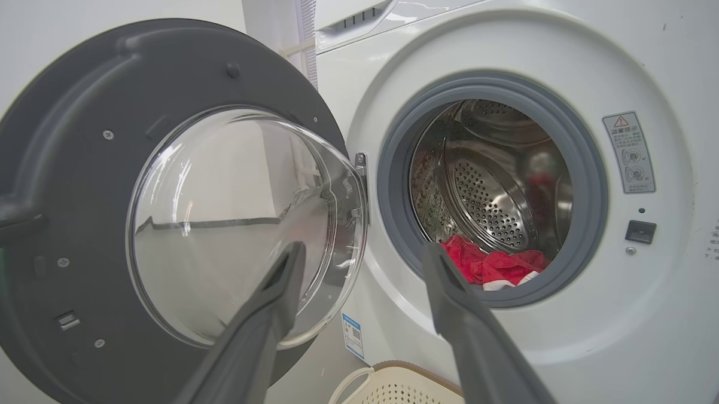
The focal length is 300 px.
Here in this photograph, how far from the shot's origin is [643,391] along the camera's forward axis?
290mm

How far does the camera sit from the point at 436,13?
34.4cm

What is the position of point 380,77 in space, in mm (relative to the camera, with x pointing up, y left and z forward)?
(185, -28, 433)

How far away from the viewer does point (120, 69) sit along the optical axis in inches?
5.53

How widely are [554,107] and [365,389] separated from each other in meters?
0.505

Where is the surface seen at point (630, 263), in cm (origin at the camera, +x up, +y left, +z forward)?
(-6.0, -26.6, 28.9)

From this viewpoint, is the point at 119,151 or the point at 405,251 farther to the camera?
the point at 405,251

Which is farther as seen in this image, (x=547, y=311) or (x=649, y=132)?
(x=547, y=311)

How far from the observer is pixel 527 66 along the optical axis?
30.5 cm

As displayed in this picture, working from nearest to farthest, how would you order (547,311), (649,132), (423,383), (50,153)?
(50,153)
(649,132)
(547,311)
(423,383)

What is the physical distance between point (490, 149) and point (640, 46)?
459mm

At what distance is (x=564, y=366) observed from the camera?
34.3cm

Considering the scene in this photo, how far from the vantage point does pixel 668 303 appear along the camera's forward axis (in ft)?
0.862

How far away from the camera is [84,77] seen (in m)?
0.132

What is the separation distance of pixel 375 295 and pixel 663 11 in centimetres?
52.5

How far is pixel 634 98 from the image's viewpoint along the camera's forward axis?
9.99 inches

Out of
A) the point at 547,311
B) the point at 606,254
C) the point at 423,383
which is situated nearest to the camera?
the point at 606,254

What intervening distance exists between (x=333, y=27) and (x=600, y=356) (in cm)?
56.3

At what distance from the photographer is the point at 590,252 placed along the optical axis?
311 millimetres

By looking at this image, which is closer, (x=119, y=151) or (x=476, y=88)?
(x=119, y=151)

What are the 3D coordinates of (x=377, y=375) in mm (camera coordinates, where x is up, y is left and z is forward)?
(-307, -29, 520)

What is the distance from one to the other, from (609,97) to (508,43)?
110 millimetres

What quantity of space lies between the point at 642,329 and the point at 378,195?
0.362 m
